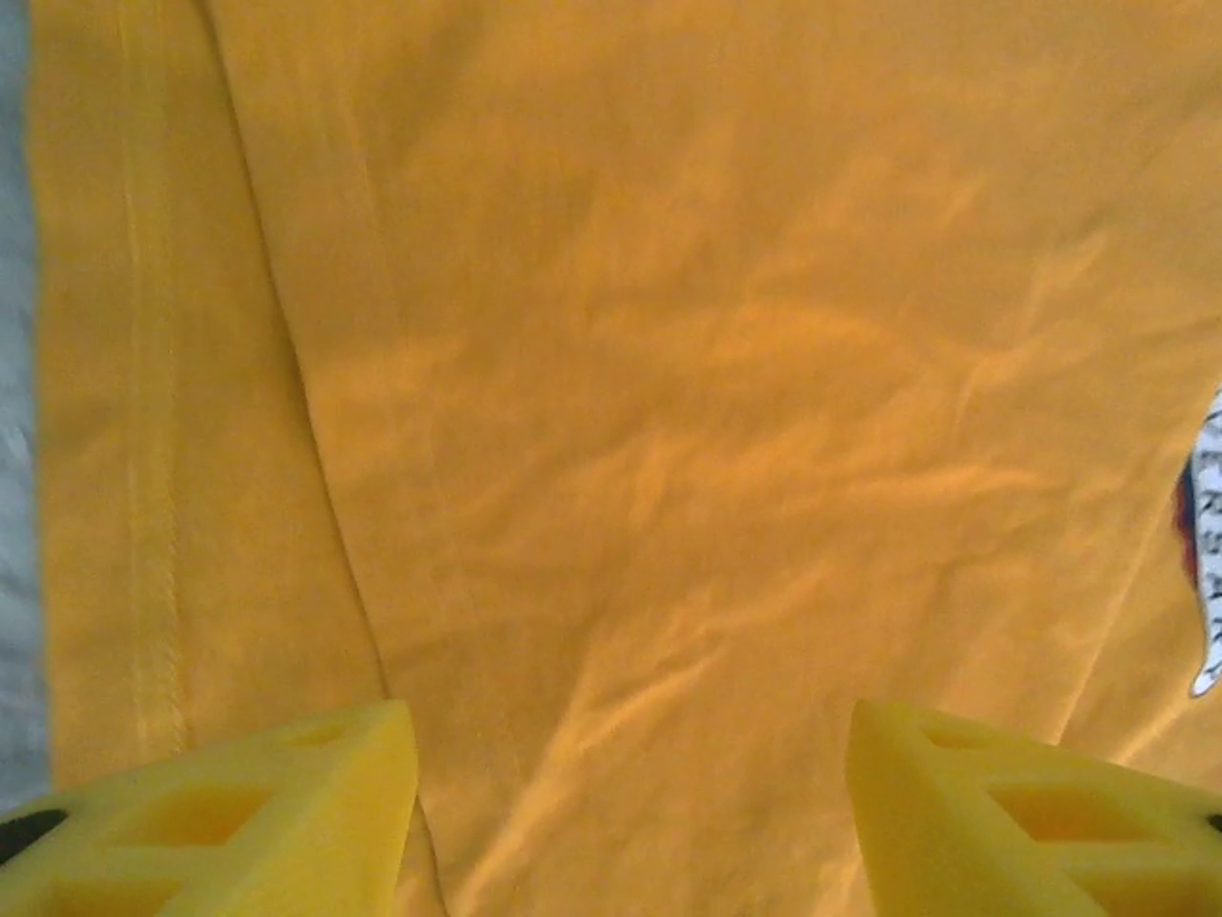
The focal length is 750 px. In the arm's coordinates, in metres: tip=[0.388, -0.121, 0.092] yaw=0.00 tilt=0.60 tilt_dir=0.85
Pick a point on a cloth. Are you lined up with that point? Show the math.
Cloth: at (634, 386)
Where the gripper would land if it went straight down: (483, 614)
Offset right in the picture ~ 0.036 m
Offset up in the picture ~ 0.052 m
Picture right, in the arm's axes = (cos(yaw), sin(yaw)) = (cos(0.00), sin(0.00)) = (1.000, 0.000)
Picture up, in the arm's axes = (-sin(yaw), cos(yaw)) = (0.000, 1.000)
Move = offset right * picture right + offset up * picture up = 0.036 * (1.000, 0.000) + 0.052 * (0.000, 1.000) = (0.036, 0.052) m
Target = tip + move = (0.388, -0.121) + (0.036, 0.052) = (0.424, -0.069) m
Distance to move = sqrt(0.036**2 + 0.052**2) = 0.063 m
Lined up (within 0.02 m)? 0.063 >= 0.02, so no
